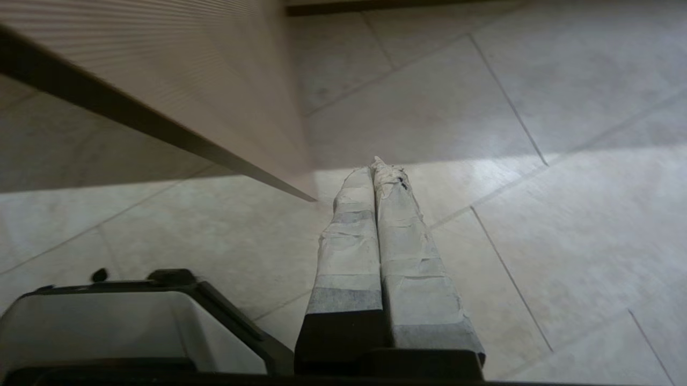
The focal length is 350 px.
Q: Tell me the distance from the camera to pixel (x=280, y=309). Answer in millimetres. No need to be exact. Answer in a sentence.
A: The depth is 732 mm.
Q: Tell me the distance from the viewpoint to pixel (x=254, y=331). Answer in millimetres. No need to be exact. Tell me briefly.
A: Around 519 mm.
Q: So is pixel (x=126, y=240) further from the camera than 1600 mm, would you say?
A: Nope.
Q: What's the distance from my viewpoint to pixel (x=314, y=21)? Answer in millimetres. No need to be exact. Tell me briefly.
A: Depth: 794 mm.
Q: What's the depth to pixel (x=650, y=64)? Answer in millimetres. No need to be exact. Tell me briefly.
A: Roughly 779 mm.
